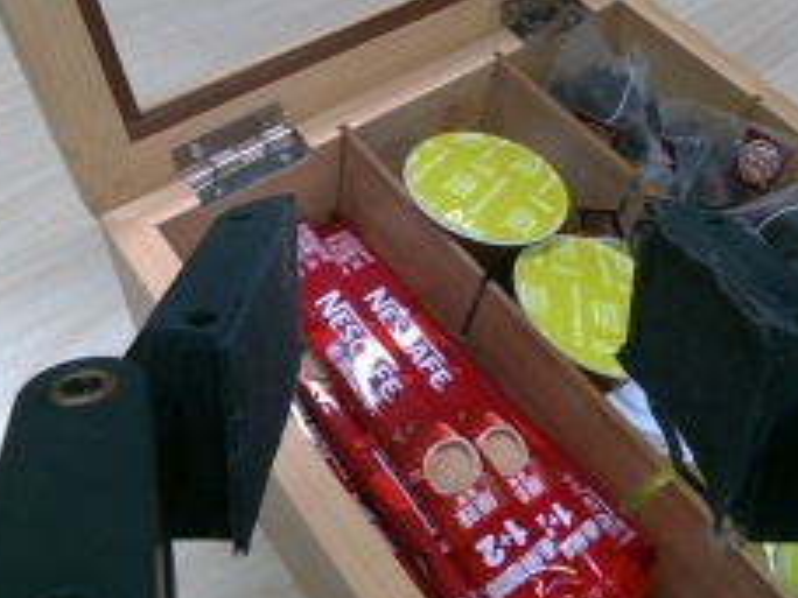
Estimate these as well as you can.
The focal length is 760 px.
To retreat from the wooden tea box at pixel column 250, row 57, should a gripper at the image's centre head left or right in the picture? right
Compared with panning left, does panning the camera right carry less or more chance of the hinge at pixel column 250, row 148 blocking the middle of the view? less
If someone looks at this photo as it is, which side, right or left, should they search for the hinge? left
